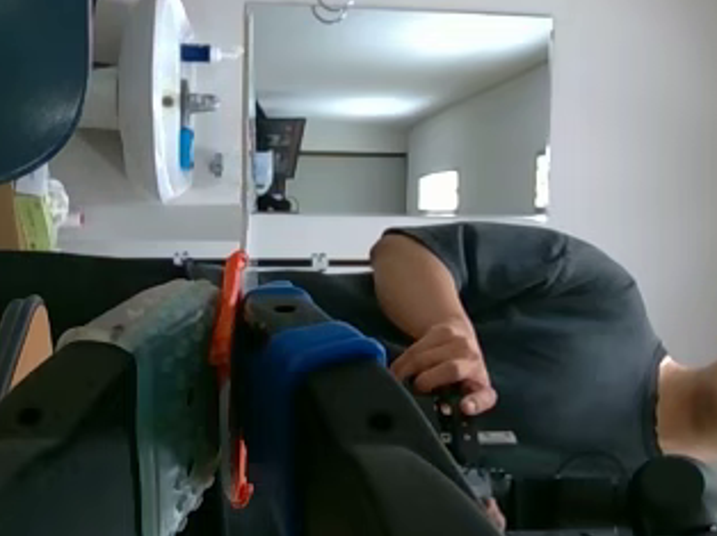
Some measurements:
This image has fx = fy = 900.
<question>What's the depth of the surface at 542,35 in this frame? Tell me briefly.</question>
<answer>Depth: 2.89 m.</answer>
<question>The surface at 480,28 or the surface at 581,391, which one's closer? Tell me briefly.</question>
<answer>It's the surface at 581,391.</answer>
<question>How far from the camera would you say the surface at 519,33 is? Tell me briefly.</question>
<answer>2.88 m.</answer>
